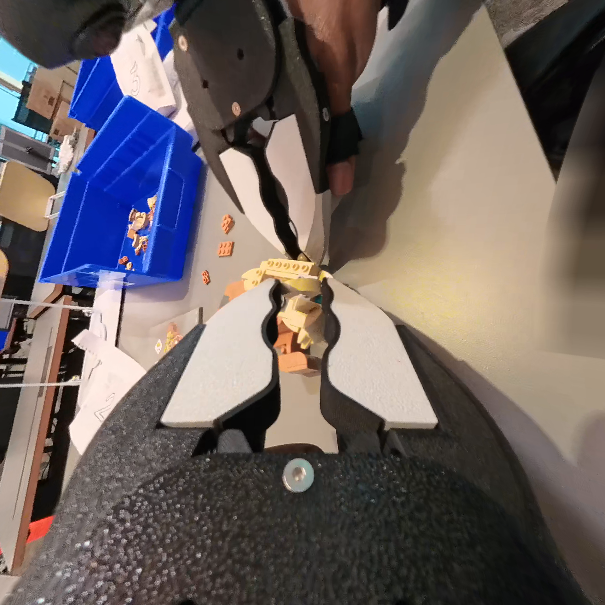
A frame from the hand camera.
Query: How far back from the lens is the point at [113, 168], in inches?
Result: The point at [113, 168] sits about 16.9 inches away.
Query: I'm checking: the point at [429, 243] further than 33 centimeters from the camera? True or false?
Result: False
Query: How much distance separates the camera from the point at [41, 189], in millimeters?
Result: About 1543 millimeters from the camera.
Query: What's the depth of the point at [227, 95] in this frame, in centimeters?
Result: Somewhere near 13.9 centimeters.
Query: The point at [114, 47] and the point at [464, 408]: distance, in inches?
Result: About 7.1 inches.
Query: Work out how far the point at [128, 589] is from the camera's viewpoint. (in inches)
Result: It's about 1.4 inches away.
